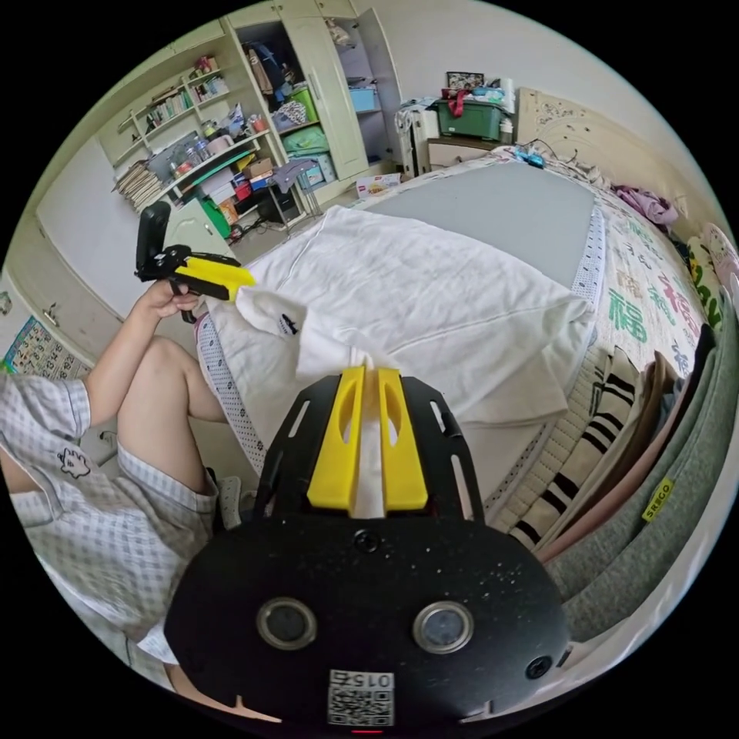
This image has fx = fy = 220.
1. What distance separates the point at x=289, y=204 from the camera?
204.4 cm
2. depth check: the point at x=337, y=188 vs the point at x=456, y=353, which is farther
the point at x=337, y=188
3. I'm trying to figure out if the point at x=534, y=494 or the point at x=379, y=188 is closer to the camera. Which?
the point at x=534, y=494
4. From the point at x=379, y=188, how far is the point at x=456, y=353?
276.5 cm
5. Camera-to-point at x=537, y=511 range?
19.5 cm
